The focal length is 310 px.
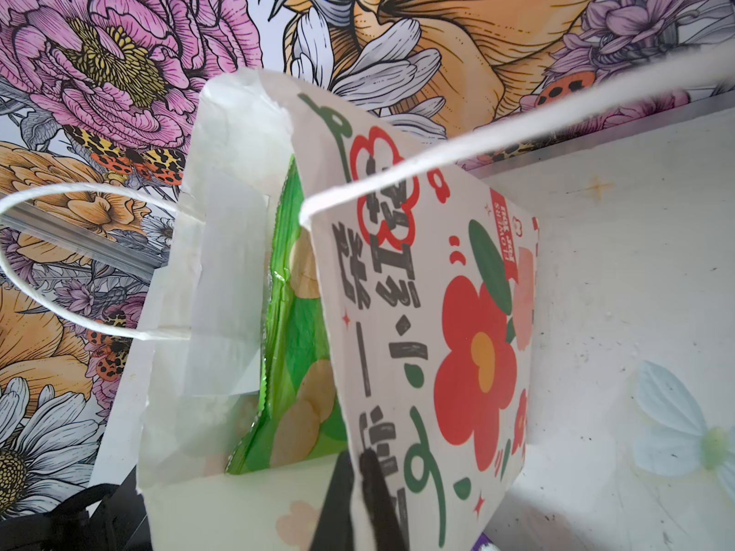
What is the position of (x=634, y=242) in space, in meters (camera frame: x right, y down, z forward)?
(0.262, -0.029, 0.315)

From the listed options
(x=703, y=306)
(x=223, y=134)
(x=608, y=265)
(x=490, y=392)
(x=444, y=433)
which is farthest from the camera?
(x=608, y=265)

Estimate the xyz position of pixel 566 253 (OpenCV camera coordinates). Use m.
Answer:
(0.212, -0.021, 0.339)

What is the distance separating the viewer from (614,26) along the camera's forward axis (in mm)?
297

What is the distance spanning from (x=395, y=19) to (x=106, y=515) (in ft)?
1.415

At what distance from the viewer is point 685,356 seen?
267 mm

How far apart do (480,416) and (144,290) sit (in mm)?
896

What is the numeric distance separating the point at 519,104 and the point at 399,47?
0.152 m

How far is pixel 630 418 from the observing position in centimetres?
26.7

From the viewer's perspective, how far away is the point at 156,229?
65.3 centimetres

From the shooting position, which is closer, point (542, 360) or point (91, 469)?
point (542, 360)

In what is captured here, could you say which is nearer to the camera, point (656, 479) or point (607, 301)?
point (656, 479)

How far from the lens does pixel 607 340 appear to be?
29.5cm

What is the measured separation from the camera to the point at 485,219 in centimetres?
20.7

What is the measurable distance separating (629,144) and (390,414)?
408mm

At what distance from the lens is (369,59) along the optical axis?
327 mm

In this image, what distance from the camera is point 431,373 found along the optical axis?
0.443 ft
